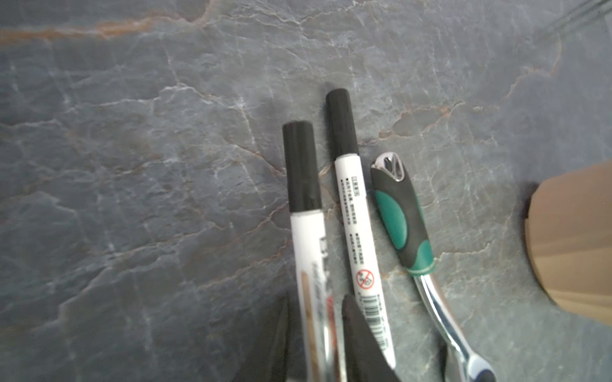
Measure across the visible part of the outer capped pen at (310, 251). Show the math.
Real span ≈ 1.4 cm
Edges: (294, 253), (326, 250)
Span in the image = √((326 - 294)² + (253 - 250)²) = 32 px
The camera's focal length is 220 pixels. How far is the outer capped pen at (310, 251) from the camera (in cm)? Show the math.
Depth = focal length · real span / span in the image = 220 · 1.4 / 32 = 9.6 cm
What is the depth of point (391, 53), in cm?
15.2
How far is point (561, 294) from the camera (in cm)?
16.2
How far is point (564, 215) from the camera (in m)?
0.16
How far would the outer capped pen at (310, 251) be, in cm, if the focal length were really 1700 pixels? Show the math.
Depth = focal length · real span / span in the image = 1700 · 1.4 / 32 = 74.4 cm
